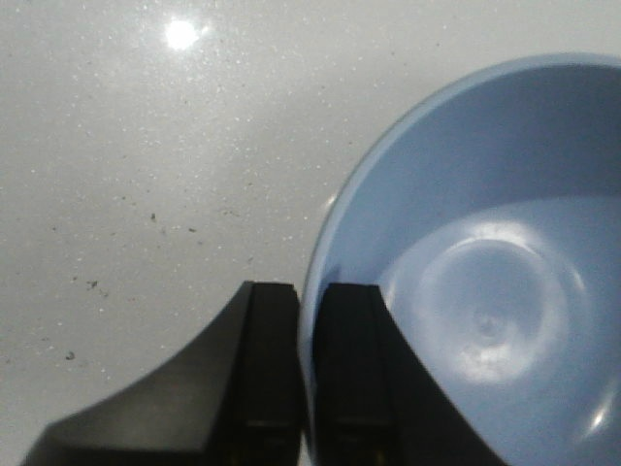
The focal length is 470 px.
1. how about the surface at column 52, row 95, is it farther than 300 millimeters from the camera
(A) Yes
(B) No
(B) No
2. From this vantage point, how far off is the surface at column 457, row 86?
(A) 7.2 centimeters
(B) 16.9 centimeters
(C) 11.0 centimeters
(C) 11.0 centimeters
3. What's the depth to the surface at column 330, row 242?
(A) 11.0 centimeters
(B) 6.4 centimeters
(A) 11.0 centimeters
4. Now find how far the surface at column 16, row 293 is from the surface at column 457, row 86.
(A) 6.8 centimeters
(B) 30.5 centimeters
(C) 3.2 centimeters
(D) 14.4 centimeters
(D) 14.4 centimeters
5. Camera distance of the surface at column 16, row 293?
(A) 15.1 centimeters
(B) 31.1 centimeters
(A) 15.1 centimeters
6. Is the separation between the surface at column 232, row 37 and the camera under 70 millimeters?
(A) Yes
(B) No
(B) No
